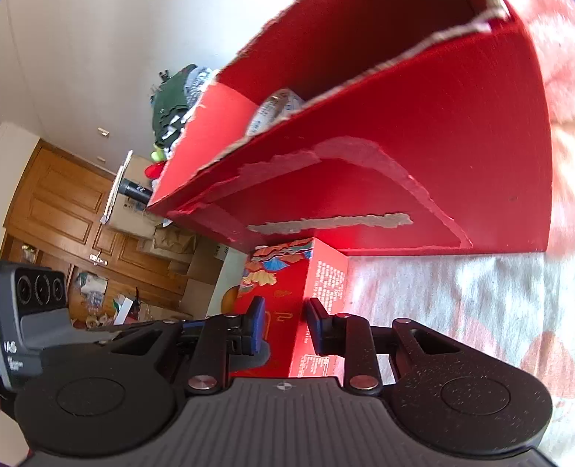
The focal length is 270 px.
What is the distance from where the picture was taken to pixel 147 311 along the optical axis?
1960 mm

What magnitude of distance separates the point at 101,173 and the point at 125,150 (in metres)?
0.788

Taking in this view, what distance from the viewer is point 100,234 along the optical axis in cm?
205.0

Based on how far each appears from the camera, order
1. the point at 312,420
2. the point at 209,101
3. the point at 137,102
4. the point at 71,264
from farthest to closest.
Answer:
1. the point at 71,264
2. the point at 137,102
3. the point at 209,101
4. the point at 312,420

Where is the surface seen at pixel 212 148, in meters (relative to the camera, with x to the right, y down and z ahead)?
(-0.077, -0.087, 0.266)

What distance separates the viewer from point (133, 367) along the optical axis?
5.5 cm

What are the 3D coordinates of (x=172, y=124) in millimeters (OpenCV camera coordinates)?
(-313, -298, 658)

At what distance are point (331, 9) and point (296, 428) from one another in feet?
0.776

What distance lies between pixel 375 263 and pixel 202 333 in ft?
0.460

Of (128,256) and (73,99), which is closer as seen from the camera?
(73,99)

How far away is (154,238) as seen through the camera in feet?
3.770

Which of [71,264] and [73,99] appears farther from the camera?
[71,264]

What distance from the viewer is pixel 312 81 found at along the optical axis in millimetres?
238

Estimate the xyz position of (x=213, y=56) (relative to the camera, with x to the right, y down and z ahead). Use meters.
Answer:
(-0.232, -0.560, 0.711)

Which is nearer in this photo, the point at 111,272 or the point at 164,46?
the point at 164,46

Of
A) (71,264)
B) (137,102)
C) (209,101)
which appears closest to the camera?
(209,101)

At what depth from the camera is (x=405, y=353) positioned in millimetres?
69

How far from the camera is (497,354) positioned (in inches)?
4.05

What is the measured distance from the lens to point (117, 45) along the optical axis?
2.189 feet

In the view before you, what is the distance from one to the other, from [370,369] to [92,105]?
1652 millimetres

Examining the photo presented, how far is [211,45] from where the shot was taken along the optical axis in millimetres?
666

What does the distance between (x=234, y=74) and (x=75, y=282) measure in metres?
2.634

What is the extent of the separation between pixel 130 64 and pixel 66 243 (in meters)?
1.866
